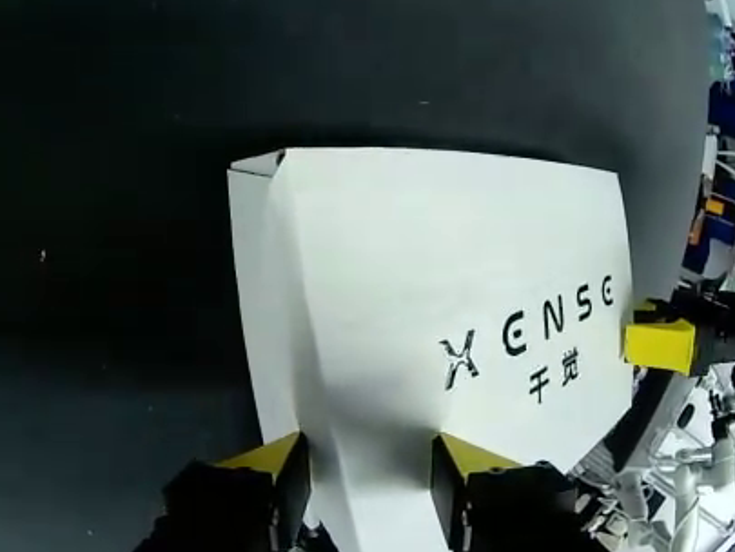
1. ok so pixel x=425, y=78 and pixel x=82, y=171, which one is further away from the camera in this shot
Pixel x=425, y=78 is the farther one.
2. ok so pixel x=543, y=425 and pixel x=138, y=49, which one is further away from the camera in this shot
Pixel x=543, y=425 is the farther one.
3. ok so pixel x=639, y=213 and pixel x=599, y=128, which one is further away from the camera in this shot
Pixel x=639, y=213 is the farther one.
